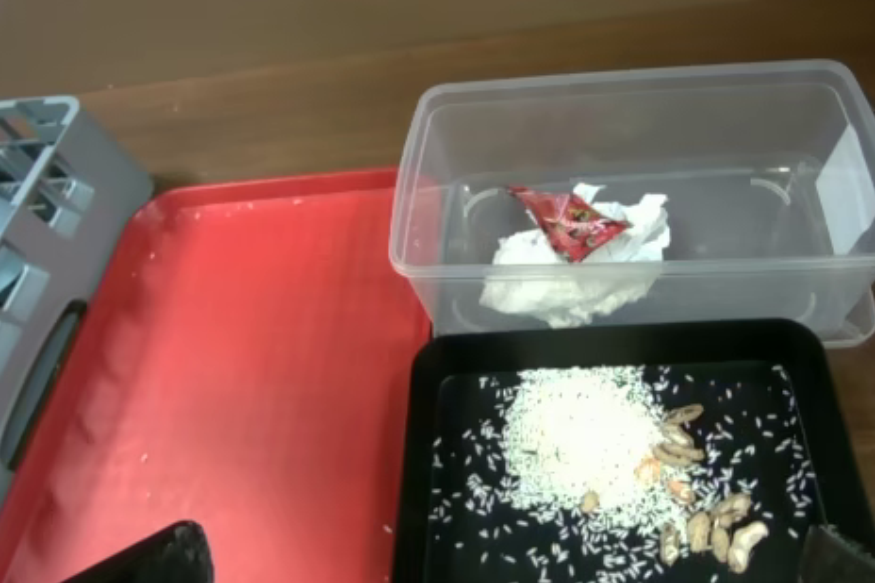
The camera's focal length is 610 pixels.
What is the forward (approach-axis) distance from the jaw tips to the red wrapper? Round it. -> 37 centimeters from the fingertips.
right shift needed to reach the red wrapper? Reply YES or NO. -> YES
